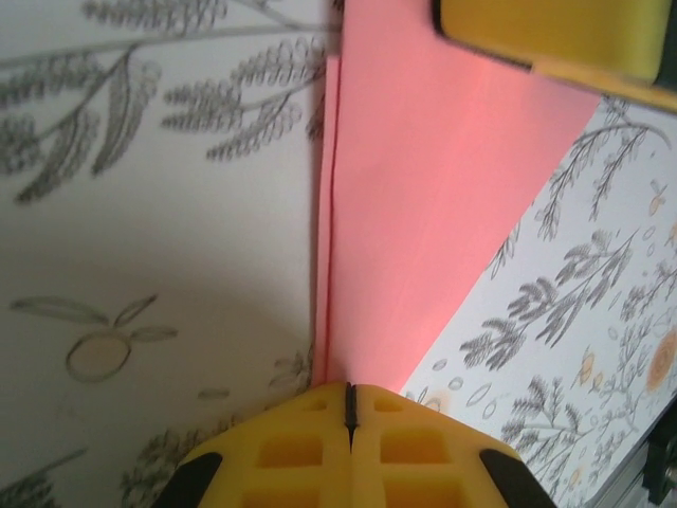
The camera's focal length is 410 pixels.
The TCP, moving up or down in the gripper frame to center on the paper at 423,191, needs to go 4.4 centimeters up.
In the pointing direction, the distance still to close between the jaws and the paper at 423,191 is 1.9 centimeters.
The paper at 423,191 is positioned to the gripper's right.
